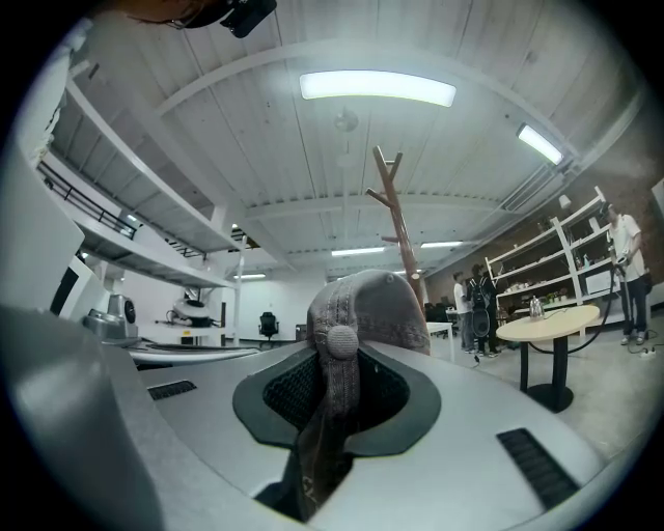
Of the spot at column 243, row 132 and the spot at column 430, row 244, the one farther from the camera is the spot at column 430, row 244.
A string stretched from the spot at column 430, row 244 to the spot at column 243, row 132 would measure 3.73 m.
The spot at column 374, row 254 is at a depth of 4.33 m.
